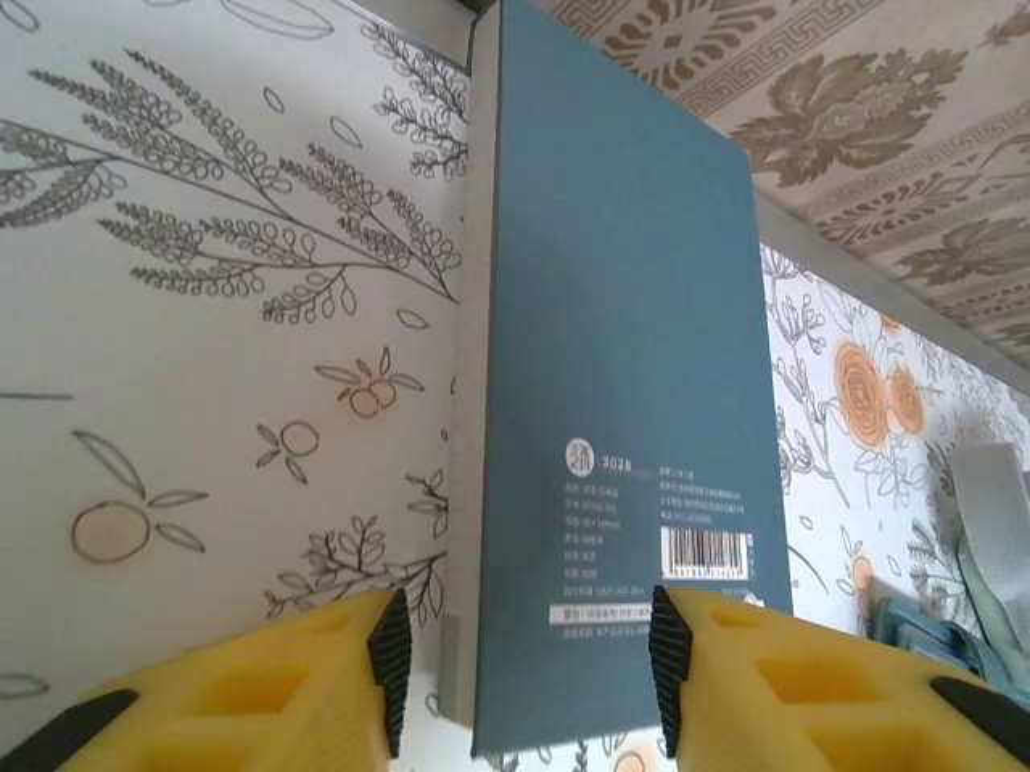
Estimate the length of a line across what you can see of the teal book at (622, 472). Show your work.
Actual size ≈ 14.4 cm
Edges: (610, 732), (641, 83)
Apparent size = √((641 - 610)² + (732 - 83)²) = 650 px
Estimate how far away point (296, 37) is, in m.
0.114
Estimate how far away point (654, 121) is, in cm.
15.5
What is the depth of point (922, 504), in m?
0.243
